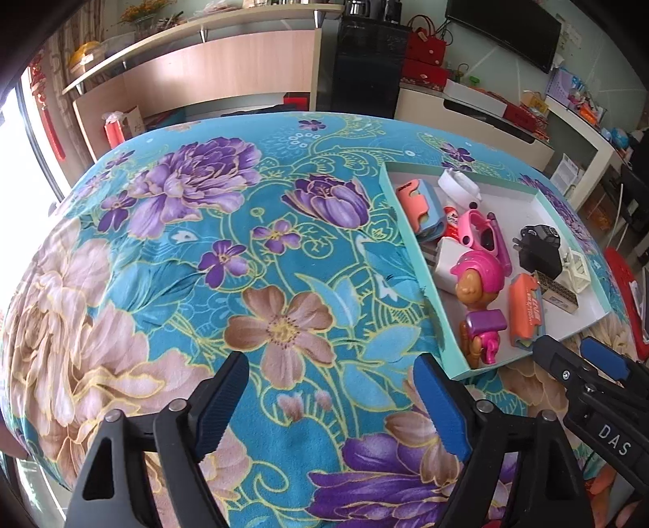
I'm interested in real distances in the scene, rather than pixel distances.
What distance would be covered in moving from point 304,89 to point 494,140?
1196 millimetres

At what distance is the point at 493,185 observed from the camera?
27.6 cm

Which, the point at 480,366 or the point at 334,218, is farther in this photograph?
the point at 334,218

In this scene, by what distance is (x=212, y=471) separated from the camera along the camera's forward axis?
11.1 centimetres

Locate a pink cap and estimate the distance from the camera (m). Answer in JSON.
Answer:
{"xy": [491, 266], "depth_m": 0.138}

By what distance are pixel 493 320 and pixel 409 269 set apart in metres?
0.087

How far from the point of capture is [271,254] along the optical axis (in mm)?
201

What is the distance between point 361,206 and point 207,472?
0.870ft

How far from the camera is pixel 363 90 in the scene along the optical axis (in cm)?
94.5

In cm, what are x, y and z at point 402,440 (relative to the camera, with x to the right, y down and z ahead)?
(4.6, 9.6, 13.1)

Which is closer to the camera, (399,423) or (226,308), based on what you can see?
(399,423)

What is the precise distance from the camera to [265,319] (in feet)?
0.559

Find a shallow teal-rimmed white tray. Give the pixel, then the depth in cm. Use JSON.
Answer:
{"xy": [410, 240], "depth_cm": 19.6}

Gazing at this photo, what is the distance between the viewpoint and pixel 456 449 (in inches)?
2.41

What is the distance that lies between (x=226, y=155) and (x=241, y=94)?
123.3 centimetres

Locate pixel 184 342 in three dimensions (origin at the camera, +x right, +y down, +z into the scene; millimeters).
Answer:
(-102, 39, 152)

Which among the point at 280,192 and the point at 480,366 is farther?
the point at 280,192

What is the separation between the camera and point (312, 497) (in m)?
0.108

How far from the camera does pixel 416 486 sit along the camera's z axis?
0.113 meters
